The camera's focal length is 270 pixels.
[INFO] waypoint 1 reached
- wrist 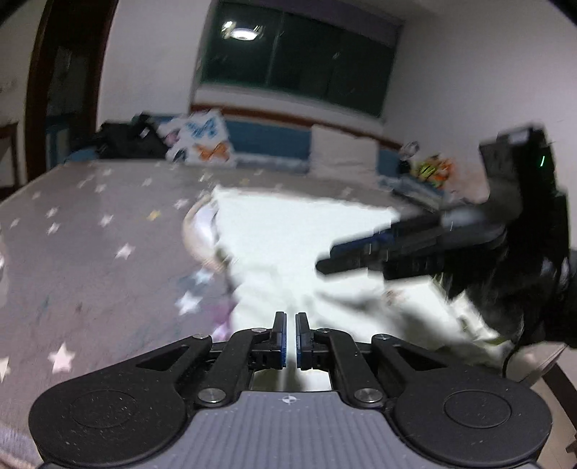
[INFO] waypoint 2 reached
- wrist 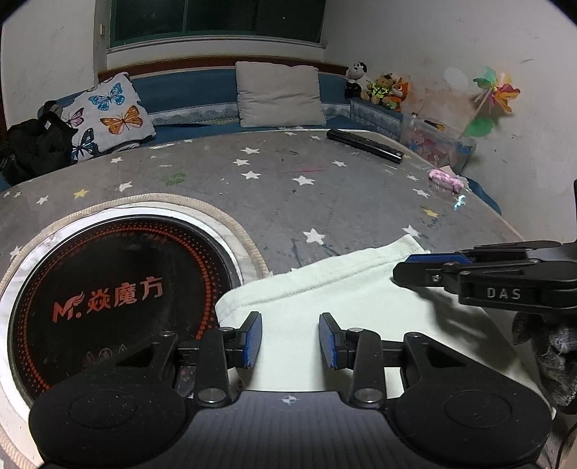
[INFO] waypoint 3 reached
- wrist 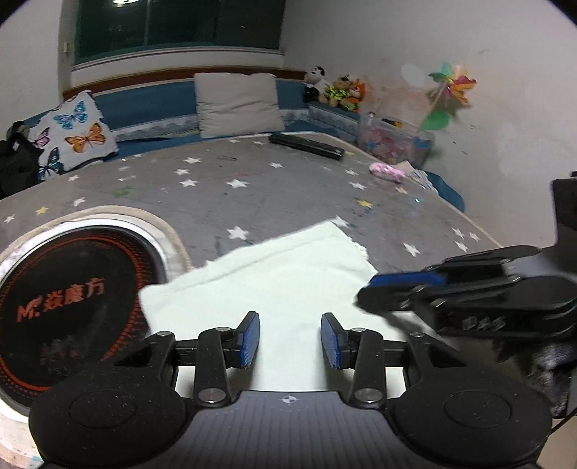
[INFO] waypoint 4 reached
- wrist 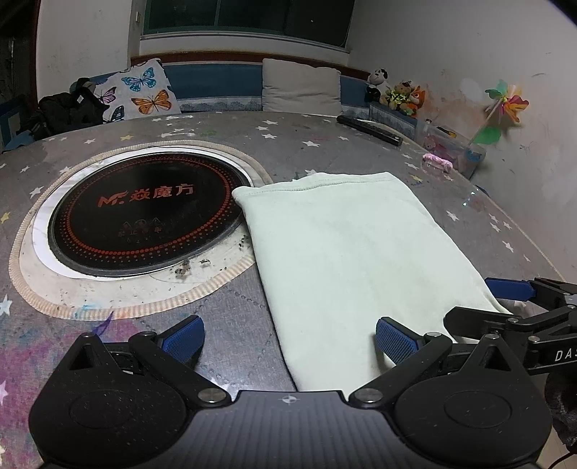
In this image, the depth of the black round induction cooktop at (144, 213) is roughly 233 mm.
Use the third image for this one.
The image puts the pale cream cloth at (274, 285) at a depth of 196 mm.
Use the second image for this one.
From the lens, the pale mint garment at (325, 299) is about 177 mm away.
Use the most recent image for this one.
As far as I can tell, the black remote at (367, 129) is 545 mm from the camera.
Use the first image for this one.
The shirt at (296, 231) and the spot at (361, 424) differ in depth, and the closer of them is the spot at (361, 424).
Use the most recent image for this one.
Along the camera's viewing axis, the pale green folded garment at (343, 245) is 207 mm out.
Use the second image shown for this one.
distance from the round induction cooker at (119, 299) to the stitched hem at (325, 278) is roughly 166 mm
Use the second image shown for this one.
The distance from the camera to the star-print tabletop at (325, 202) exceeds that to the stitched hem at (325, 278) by 128 mm.
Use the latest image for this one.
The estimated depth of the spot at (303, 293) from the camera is 173 mm.
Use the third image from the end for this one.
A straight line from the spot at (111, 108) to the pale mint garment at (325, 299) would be 1533 mm long.
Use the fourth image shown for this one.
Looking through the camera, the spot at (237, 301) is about 175 mm away.
